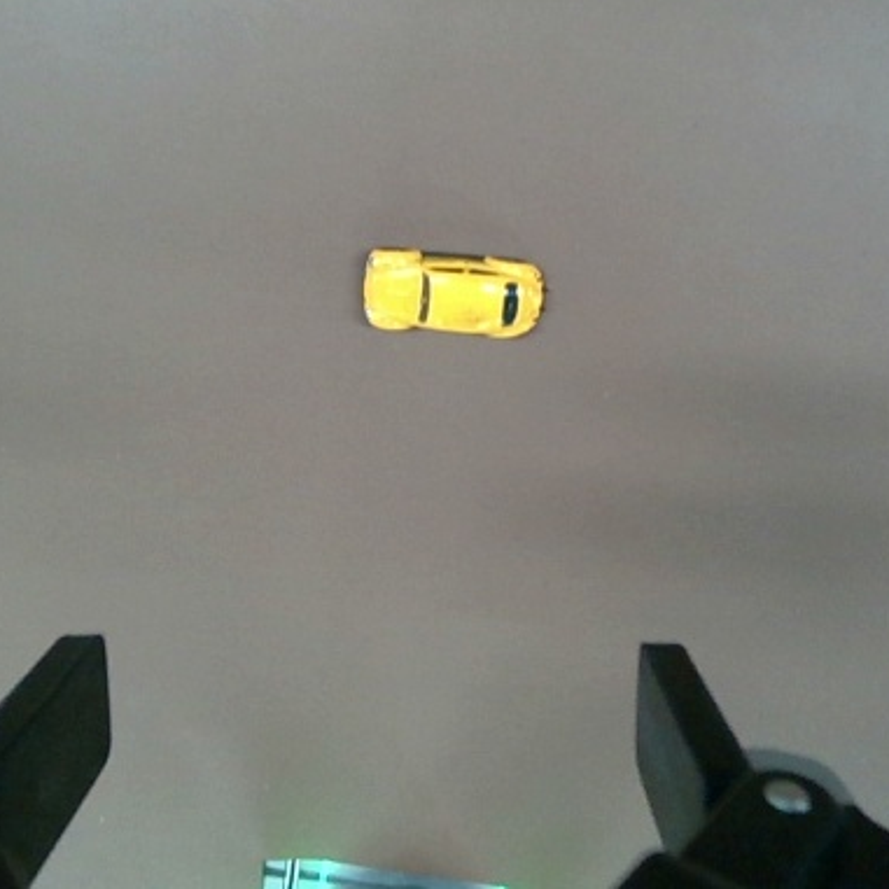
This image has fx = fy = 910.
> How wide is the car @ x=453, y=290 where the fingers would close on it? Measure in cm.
About 4.5 centimetres.
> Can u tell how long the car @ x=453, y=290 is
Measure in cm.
About 10.7 centimetres.
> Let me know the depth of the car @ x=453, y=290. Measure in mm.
About 520 millimetres.
